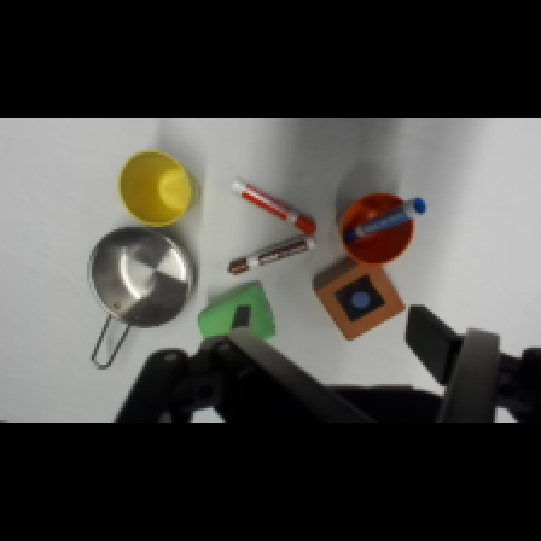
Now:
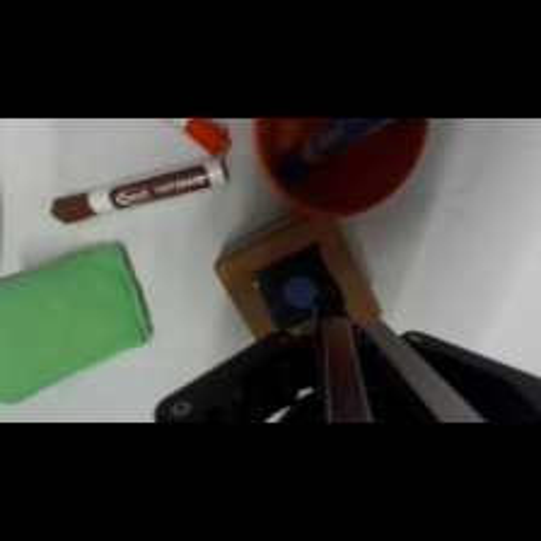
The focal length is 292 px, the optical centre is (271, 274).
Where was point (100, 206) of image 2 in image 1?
[252, 264]
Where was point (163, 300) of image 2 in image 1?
[281, 311]
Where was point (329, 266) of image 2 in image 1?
[374, 285]
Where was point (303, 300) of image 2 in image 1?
[362, 303]
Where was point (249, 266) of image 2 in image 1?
[333, 289]
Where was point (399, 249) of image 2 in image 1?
[412, 272]
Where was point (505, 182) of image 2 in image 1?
[469, 229]
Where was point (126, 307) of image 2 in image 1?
[265, 316]
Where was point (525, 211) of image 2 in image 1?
[484, 244]
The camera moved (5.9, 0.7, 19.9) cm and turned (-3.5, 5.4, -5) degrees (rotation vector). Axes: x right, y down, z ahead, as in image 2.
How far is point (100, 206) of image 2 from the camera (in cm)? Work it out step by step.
Match in image 1: (252, 264)
Lens distortion: small
Without the rotation = (252, 264) rotated by (3.5, -5.4, 5) degrees = (226, 243)
Shift in x = 226 − 100 = 126 px
Pixels from centre = 226 − 271 = -45 px
Depth = (focal length × move right − pixels from centre × move ahead) / shift = (292 × 5.9 − (-45) × 19.9) / 126 = (1722.8 − (-895.5)) / 126 = 2618.3 / 126 = 20.8 cm
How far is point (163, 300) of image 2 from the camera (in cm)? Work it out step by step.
Match in image 1: (281, 311)
Lens distortion: small
Without the rotation = (281, 311) rotated by (3.5, -5.4, 5) degrees = (251, 293)
Shift in x = 251 − 163 = 88 px
Pixels from centre = 251 − 271 = -20 px
Depth = (focal length × move right − pixels from centre × move ahead) / shift = (292 × 5.9 − (-20) × 19.9) / 88 = (1722.8 − (-398)) / 88 = 2120.8 / 88 = 24.1 cm
